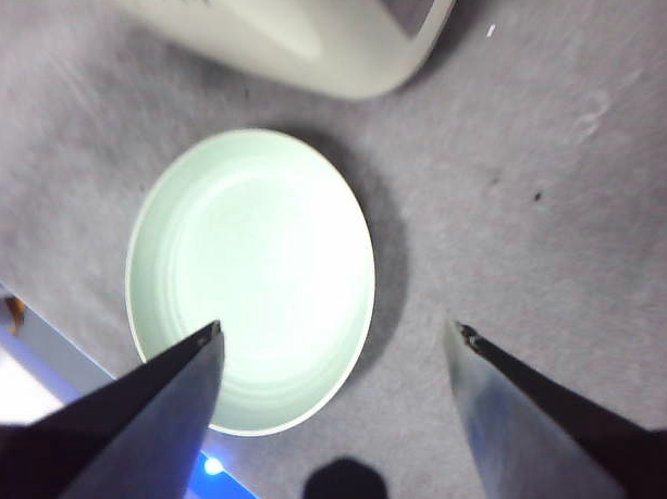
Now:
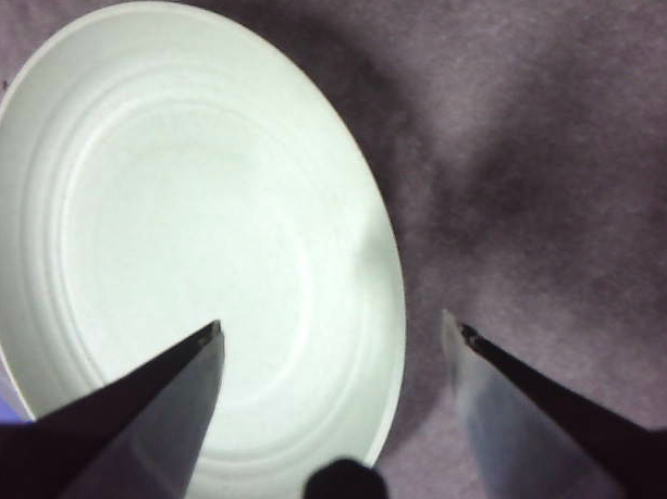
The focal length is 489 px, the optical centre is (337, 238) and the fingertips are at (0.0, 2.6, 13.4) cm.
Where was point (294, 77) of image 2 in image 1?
[327, 167]
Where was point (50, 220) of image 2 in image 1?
[169, 258]
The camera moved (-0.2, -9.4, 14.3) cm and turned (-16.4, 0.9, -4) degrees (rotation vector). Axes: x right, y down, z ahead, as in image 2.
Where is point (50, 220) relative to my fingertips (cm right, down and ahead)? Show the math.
Same point in image 1: (169, 258)
Lens distortion: small
With the camera's turn undone = (169, 258) rotated by (16.4, -0.9, 4) degrees = (159, 103)
Parallax in y = 103 − 220 = -117 px
Pixels from centre = 103 − 238 = -135 px
Depth = (focal length × move down − pixels from centre × move ahead) / parallax = (489 × (-9.4) − (-135) × 14.3) / (-117) = (-4596.6 − (-1930.5)) / (-117) = -2666.1 / (-117) = 22.8 cm
Right of the camera = (x − centre x) × depth / focal length = (50 − 337) × 22.8 / 489 = -13.4 cm
Down from the camera = (y − centre y) × depth / focal length = (220 − 238) × 22.8 / 489 = -0.8 cm
Offset = (right, down, depth) − fingertips = (-13.4, -0.8, 22.8) − (0.0, 2.6, 13.4) = (-13.4, -3.4, 9.4) cm
Is that point where the fingertips would close? no
